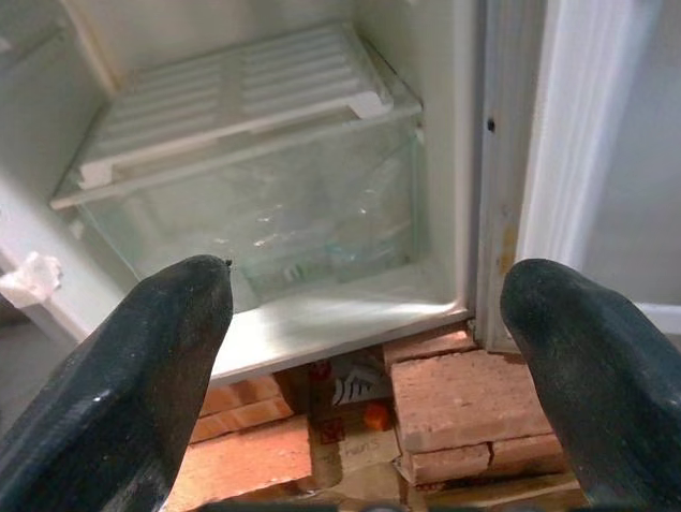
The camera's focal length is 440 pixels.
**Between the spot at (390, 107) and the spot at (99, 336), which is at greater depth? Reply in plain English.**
Of the spot at (390, 107) and the spot at (99, 336), the one with the larger depth is the spot at (390, 107).

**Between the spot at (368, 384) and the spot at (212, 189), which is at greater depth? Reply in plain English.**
Of the spot at (368, 384) and the spot at (212, 189), the one with the larger depth is the spot at (368, 384).

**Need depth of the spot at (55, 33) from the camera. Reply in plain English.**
The distance from the camera to the spot at (55, 33) comes out to 507 mm.

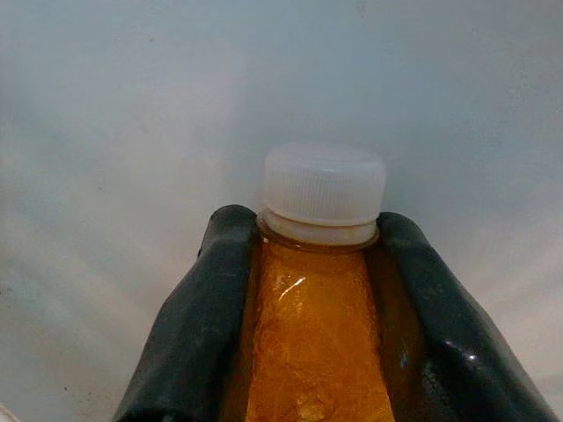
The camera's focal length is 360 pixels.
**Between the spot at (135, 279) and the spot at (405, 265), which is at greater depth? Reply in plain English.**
Of the spot at (135, 279) and the spot at (405, 265), the one with the larger depth is the spot at (135, 279).

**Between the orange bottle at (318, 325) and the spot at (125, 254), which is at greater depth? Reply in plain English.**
Of the orange bottle at (318, 325) and the spot at (125, 254), the one with the larger depth is the spot at (125, 254).

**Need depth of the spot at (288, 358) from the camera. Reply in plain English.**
The distance from the camera to the spot at (288, 358) comes out to 78 mm.

